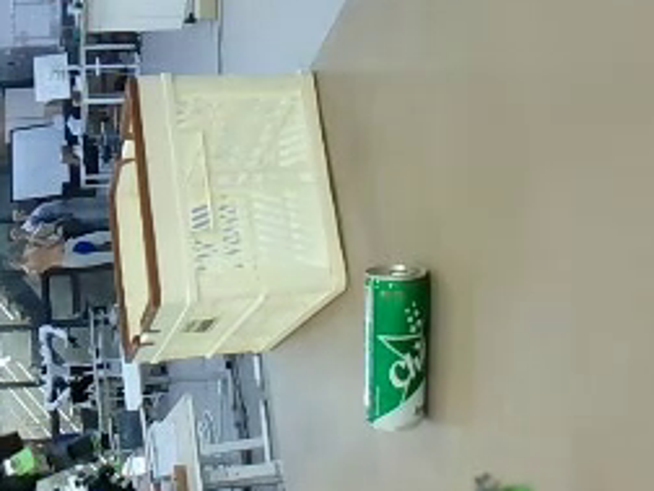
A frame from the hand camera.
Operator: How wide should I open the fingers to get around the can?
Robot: 5.5 cm
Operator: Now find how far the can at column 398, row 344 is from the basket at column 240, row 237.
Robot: 24.3 cm
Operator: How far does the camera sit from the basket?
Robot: 95.3 cm
